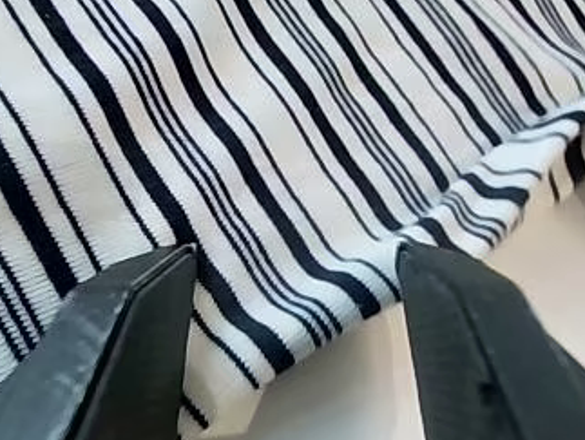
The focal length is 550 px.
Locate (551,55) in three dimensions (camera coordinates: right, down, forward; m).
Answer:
(0.073, -0.047, 0.155)

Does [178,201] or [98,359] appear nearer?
[98,359]

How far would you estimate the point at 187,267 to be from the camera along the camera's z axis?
3.45 inches

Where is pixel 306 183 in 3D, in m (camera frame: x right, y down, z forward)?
(0.003, -0.008, 0.121)

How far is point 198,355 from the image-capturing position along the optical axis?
0.100 meters

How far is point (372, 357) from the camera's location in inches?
4.55

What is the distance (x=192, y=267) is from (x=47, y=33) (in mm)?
61

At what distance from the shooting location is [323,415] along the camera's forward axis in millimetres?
108

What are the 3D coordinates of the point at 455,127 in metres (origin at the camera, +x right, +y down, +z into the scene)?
(0.041, -0.023, 0.138)

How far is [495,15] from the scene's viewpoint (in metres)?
0.156

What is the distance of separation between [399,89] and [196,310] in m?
0.075

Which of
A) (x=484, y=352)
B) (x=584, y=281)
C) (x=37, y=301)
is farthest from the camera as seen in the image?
(x=584, y=281)

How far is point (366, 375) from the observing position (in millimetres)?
114

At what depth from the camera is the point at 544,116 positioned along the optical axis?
0.145 metres

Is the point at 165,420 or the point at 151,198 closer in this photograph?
the point at 165,420

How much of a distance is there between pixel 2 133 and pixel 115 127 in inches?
0.77

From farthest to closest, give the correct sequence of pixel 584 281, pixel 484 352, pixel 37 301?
1. pixel 584 281
2. pixel 37 301
3. pixel 484 352

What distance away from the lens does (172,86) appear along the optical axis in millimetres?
119

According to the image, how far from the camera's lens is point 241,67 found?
0.129 m

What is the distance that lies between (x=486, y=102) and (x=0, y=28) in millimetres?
113

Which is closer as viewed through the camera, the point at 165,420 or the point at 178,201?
the point at 165,420

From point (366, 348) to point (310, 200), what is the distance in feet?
0.112
